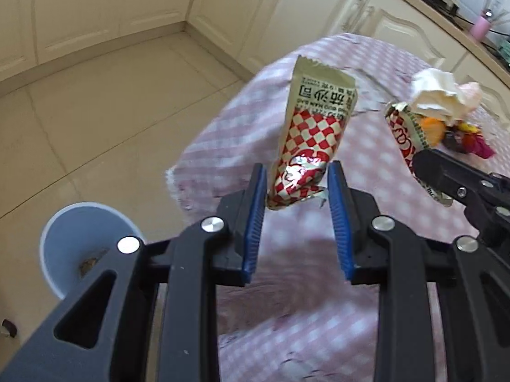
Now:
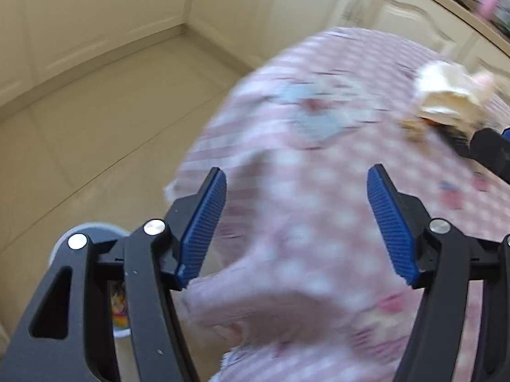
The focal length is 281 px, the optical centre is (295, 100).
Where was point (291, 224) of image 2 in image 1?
hidden
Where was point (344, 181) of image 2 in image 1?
[355, 152]
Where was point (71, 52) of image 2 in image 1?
[74, 36]
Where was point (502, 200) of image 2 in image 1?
hidden
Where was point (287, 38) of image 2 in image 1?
[286, 44]
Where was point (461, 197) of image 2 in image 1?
hidden
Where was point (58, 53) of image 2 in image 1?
[61, 36]
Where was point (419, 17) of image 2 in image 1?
[414, 34]
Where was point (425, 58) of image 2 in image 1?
[419, 67]
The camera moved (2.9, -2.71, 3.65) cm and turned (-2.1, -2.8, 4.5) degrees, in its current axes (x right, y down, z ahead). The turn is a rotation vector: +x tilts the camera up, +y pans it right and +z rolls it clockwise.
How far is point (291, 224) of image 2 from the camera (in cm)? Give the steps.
Match in image 1: hidden, so can't triangulate
Depth by eye ≈ 16.2 cm
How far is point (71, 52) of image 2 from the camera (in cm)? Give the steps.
Match in image 1: (74, 36)
Lens distortion: too large to triangulate
Depth by eye ≈ 85.5 cm
